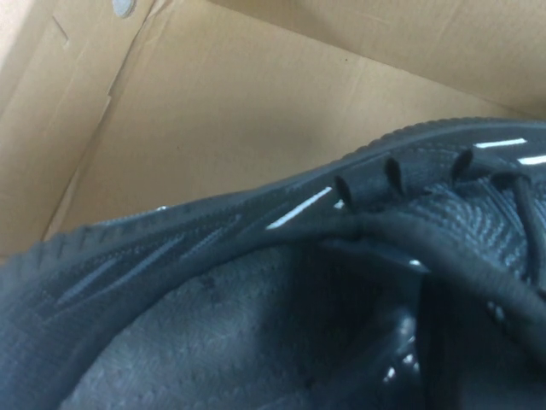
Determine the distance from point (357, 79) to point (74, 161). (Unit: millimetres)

~189 millimetres

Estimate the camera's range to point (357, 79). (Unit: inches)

~13.2 inches

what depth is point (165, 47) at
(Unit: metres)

~0.345 metres

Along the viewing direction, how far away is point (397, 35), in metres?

~0.301 metres

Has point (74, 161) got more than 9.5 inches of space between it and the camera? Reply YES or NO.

YES

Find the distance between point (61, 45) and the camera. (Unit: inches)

~10.5 inches

